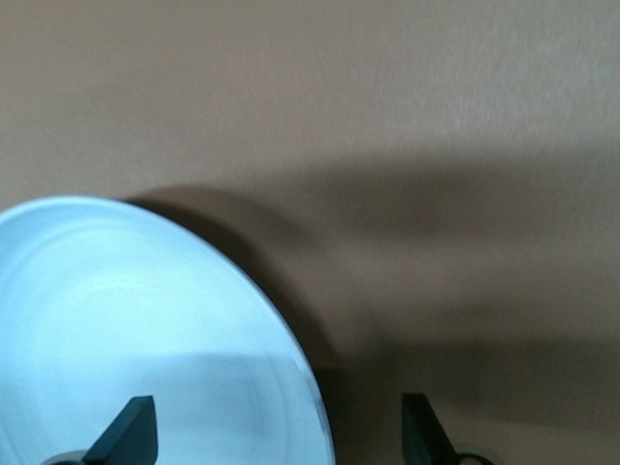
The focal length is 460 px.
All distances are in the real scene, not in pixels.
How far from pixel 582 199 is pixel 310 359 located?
113 mm

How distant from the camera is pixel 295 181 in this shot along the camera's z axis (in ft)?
0.576

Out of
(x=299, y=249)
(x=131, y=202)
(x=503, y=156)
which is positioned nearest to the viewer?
(x=503, y=156)

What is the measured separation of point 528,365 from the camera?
0.515 feet

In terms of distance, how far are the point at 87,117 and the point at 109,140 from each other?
0.015 metres

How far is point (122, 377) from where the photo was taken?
21.7 cm

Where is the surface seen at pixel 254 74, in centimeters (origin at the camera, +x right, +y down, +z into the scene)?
(-2.1, -5.9, 17.4)

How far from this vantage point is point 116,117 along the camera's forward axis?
19.9cm

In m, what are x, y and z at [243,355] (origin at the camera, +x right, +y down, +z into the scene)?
(-0.028, 0.052, 0.193)

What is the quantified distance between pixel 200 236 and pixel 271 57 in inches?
3.04

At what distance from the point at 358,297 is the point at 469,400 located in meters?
0.054

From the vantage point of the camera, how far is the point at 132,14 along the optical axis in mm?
189

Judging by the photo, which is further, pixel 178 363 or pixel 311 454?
pixel 178 363

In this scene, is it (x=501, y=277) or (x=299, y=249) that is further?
(x=299, y=249)

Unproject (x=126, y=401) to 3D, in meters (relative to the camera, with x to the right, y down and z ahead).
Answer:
(-0.088, 0.081, 0.219)

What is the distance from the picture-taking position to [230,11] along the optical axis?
17.4 cm

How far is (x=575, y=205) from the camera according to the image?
144 millimetres

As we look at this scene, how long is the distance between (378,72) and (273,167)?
0.052 meters

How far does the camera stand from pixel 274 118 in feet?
0.572

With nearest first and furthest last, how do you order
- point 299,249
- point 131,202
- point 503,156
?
point 503,156
point 299,249
point 131,202

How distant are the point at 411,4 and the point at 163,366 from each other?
17.8cm

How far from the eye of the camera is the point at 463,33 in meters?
0.148

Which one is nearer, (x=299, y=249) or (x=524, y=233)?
(x=524, y=233)
